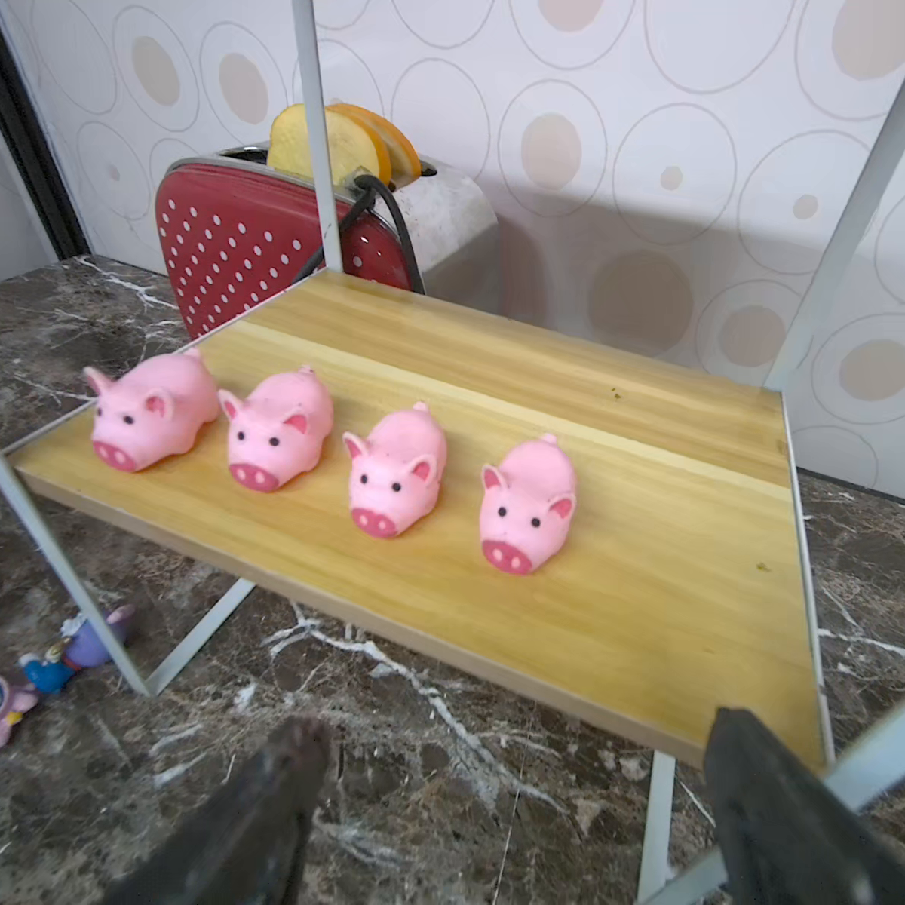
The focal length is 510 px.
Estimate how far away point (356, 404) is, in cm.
23.2
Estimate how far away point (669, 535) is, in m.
0.19
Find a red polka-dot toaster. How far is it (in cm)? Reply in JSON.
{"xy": [237, 221], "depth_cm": 36.2}
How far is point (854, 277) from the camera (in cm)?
43.5
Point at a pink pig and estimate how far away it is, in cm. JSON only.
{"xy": [397, 460], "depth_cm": 17.0}
